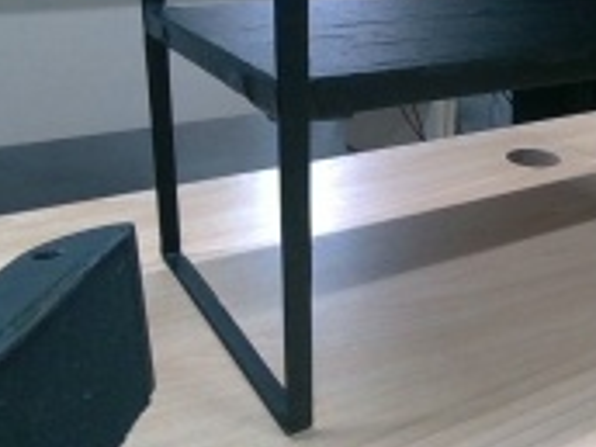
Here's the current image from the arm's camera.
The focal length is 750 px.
**Question:** How far apart, point to point, are the spot at column 583, row 396 and the spot at column 57, row 147?
A: 1.55 m
B: 3.03 m
C: 0.79 m
D: 5.95 m
**Answer:** A

**Question:** Depth of the spot at column 57, row 147 from the viewer?
A: 1.78 m
B: 3.03 m
**Answer:** A

**Question:** Estimate the true distance between the spot at column 140, row 161 and the spot at column 25, row 237.
A: 1.22 m
B: 4.56 m
C: 0.63 m
D: 2.36 m
**Answer:** A

